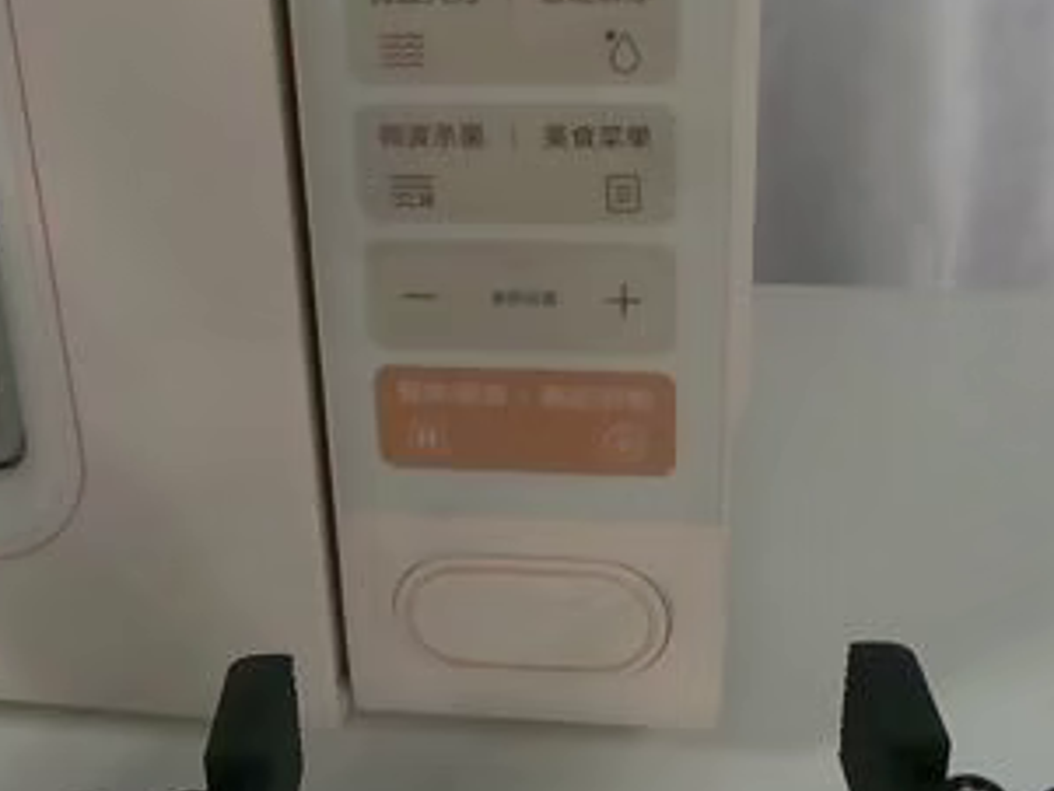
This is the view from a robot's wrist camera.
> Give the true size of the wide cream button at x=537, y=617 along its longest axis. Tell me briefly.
close to 5.8 cm
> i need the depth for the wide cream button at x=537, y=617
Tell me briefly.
I'd say 29.0 cm.
